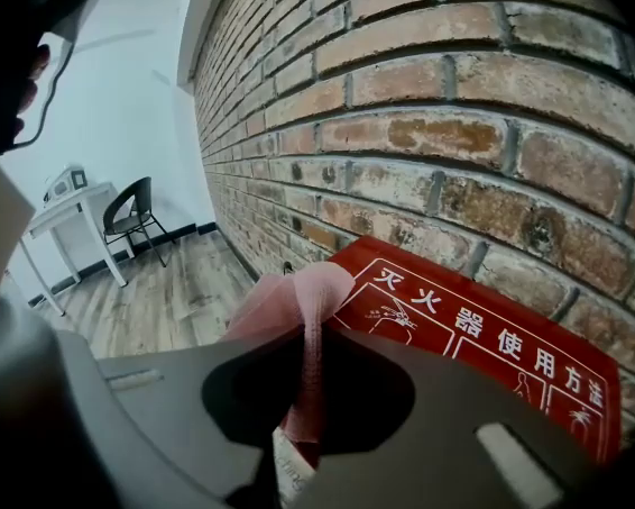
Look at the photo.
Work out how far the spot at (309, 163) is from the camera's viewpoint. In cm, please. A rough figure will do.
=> 27 cm
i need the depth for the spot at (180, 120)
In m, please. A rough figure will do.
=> 0.97 m
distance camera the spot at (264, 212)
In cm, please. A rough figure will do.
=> 50 cm
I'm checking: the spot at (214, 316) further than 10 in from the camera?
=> Yes
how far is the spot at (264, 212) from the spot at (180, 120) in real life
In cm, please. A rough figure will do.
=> 154 cm
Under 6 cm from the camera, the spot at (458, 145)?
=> No
